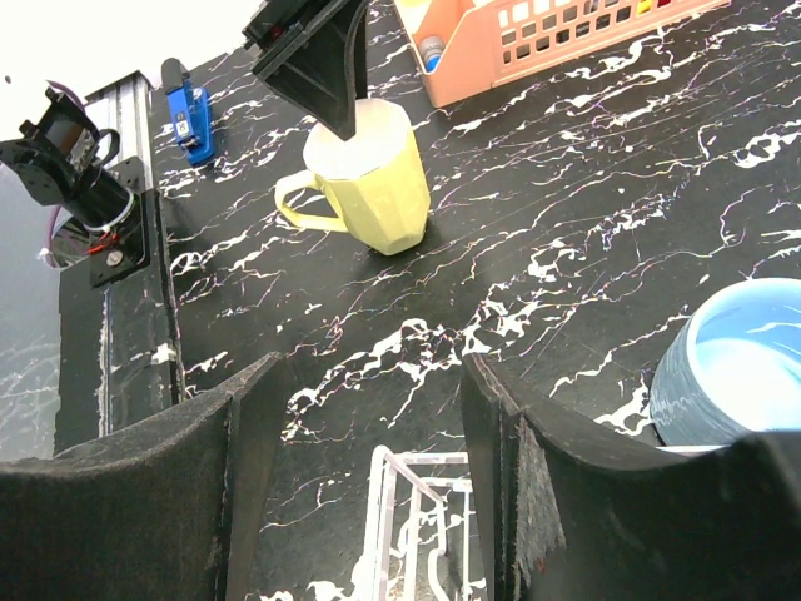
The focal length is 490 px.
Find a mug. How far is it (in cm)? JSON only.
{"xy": [371, 175], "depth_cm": 34.6}
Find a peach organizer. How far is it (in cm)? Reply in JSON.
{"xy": [498, 43], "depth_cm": 48.0}
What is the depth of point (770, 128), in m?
0.404
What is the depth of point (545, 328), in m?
0.368
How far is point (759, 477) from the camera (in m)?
0.036
